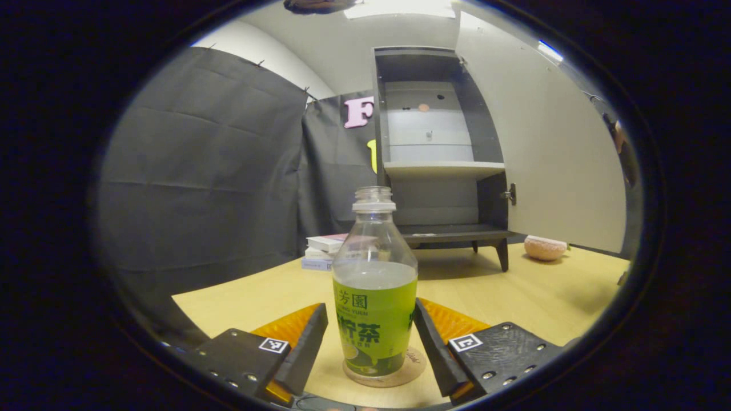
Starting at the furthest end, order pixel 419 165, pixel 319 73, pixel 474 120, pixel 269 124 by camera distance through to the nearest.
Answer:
1. pixel 319 73
2. pixel 269 124
3. pixel 474 120
4. pixel 419 165

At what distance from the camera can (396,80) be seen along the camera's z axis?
0.772m

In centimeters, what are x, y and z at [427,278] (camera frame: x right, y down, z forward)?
(19.3, 24.3, 49.6)

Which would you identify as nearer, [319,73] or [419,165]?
[419,165]

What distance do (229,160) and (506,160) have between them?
1.213 meters

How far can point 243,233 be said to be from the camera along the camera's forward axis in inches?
33.04

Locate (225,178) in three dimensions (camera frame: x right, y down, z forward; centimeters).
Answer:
(-73.2, -18.0, 75.3)

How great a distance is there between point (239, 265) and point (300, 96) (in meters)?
1.580

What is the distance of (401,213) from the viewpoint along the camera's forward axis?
76.5 cm

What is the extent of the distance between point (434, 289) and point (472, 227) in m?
0.302

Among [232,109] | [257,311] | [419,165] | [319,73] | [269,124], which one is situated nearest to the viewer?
[257,311]

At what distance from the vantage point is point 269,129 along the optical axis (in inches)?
39.59

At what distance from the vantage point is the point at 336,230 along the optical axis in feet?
3.634

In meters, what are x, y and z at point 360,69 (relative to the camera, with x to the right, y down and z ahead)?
(-0.061, -2.513, 2.120)

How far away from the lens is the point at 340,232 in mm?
1101

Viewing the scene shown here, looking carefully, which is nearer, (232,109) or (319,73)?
(232,109)

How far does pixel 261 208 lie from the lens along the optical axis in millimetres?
957

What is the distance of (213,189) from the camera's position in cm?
68.8

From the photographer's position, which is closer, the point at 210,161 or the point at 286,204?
the point at 210,161

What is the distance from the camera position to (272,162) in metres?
1.035

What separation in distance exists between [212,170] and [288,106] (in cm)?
85.7

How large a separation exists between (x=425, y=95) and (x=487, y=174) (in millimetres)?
589

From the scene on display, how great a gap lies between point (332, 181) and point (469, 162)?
0.872 metres
